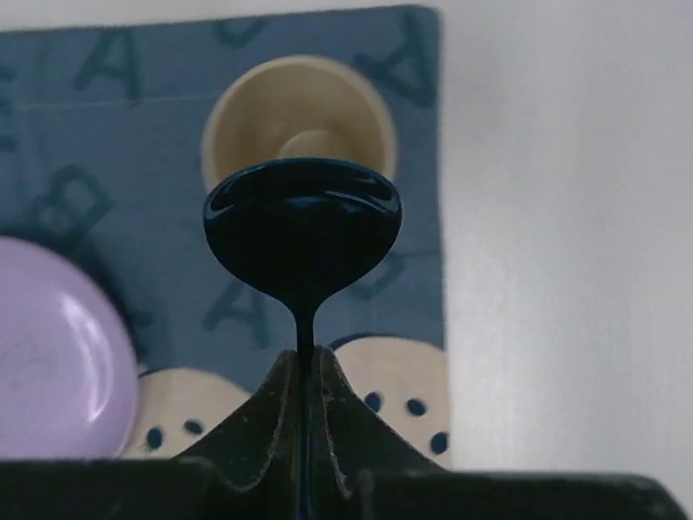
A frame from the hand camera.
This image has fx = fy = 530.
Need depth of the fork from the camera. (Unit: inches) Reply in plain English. I don't see the fork anywhere in the frame.
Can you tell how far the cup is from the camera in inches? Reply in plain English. The depth is 12 inches.
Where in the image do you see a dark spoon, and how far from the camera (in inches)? <304, 226>, 5 inches
